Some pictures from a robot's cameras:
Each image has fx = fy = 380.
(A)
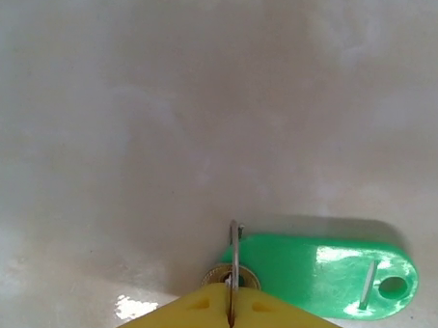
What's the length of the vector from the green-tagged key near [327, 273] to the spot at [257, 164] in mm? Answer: 32
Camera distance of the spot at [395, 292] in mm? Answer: 92
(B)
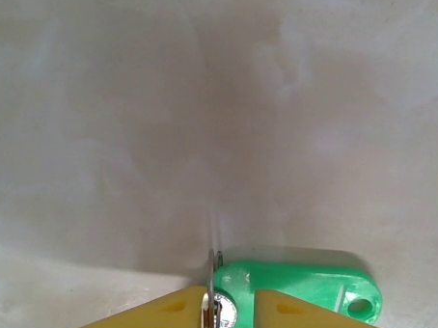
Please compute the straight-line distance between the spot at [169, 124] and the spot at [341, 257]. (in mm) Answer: 58
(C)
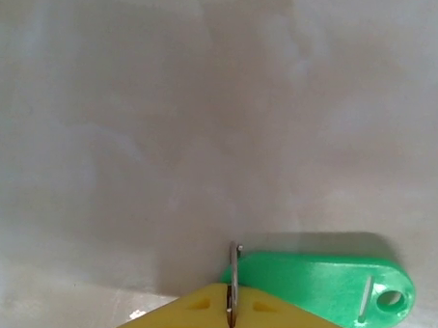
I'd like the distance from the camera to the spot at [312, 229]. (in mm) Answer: 93
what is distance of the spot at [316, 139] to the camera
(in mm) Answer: 87
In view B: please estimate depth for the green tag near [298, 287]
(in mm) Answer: 100
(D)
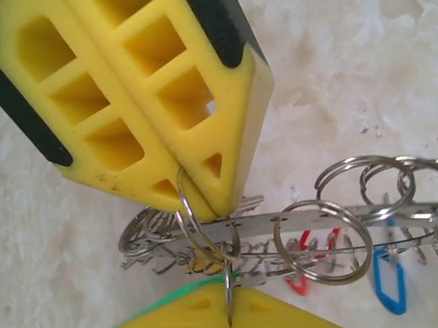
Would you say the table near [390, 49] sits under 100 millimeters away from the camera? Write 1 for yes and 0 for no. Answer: 0
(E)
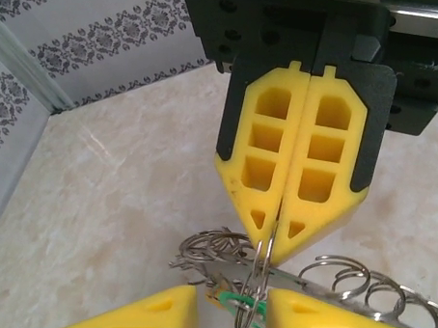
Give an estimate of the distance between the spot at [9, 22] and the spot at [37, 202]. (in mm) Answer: 352
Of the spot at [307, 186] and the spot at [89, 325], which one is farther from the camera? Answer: spot at [307, 186]
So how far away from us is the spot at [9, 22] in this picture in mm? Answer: 700
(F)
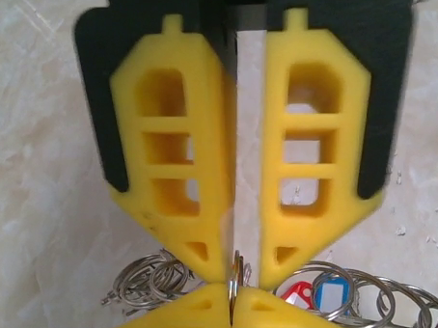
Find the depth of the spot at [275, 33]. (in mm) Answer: 70
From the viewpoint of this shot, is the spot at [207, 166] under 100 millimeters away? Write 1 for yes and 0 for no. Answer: 1
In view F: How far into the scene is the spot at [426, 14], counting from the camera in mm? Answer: 326
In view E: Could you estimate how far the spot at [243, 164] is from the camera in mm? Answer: 123
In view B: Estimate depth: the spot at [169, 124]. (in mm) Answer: 93
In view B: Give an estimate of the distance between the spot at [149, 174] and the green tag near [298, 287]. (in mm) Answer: 49
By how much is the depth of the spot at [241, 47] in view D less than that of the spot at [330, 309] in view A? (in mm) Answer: 23
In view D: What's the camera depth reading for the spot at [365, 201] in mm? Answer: 264
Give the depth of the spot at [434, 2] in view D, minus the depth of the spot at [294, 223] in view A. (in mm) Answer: 171
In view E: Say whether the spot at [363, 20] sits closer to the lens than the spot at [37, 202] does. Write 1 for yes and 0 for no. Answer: 1
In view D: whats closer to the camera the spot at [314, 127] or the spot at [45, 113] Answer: spot at [45, 113]
